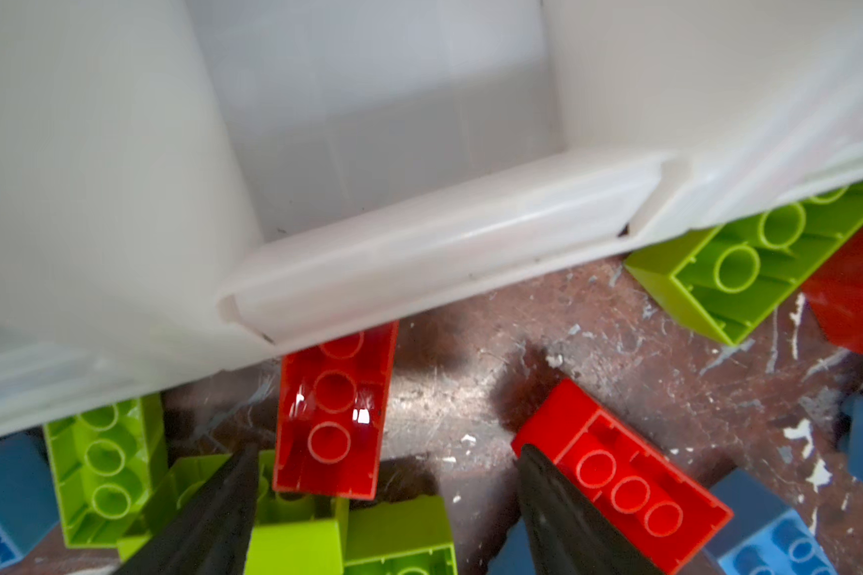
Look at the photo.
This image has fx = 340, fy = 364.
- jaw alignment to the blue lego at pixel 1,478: 12.2 cm to the left, 1.4 cm down
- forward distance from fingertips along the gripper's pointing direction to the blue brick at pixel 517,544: 0.8 cm
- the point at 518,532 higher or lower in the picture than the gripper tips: lower
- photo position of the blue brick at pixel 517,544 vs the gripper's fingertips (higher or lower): lower
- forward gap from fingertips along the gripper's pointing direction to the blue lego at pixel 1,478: 0.8 cm
